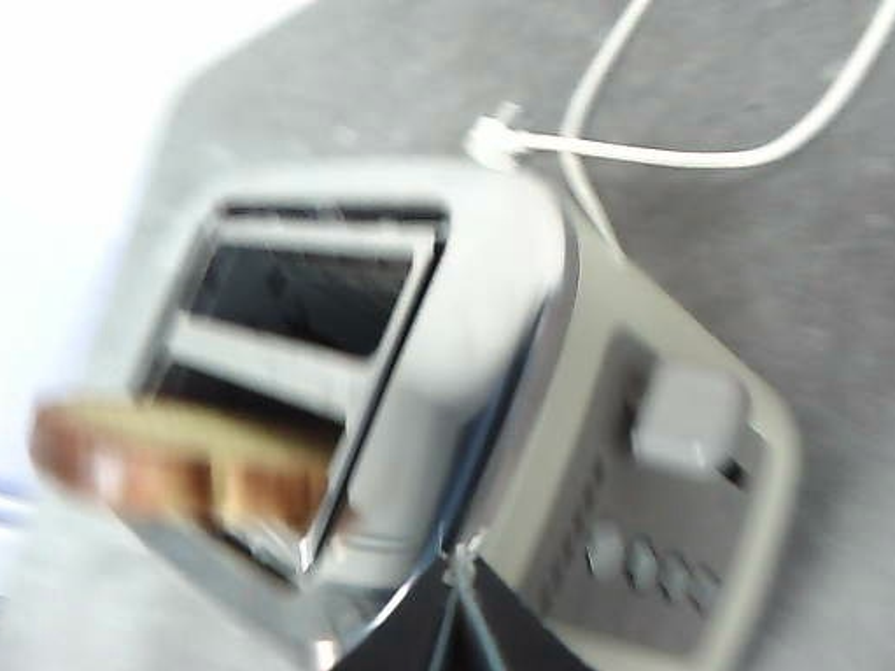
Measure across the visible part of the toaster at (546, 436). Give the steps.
True size ≈ 27.7 cm
Endpoints: (132, 381), (795, 470)
Size in pixels = sqrt((795 - 132)^2 + (470 - 381)^2) = 669 px
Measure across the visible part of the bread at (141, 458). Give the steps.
True size ≈ 8.9 cm
Endpoints: (29, 449), (326, 473)
Size in pixels = sqrt((326 - 29)^2 + (473 - 449)^2) = 298 px
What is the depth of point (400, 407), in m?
0.222
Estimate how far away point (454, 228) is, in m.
0.233
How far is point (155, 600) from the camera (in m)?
0.650
